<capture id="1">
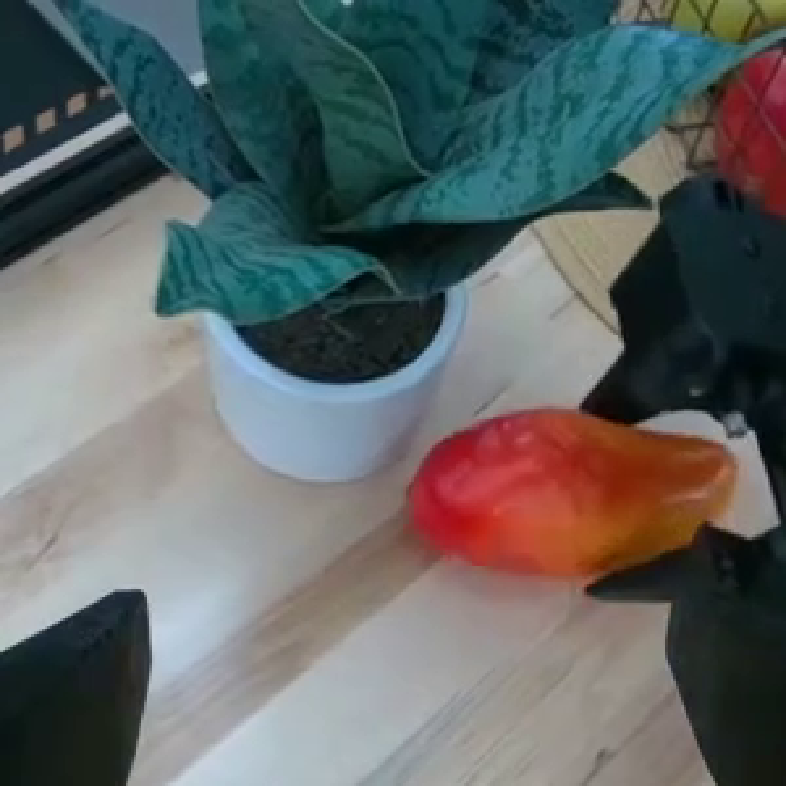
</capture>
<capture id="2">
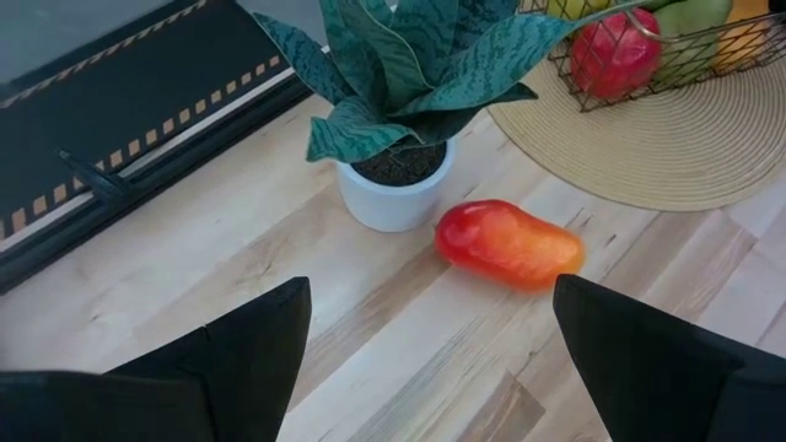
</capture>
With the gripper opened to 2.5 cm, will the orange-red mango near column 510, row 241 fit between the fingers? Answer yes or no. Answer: No
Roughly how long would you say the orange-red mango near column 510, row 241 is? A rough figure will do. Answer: The estimated length of the orange-red mango near column 510, row 241 is 11 cm.
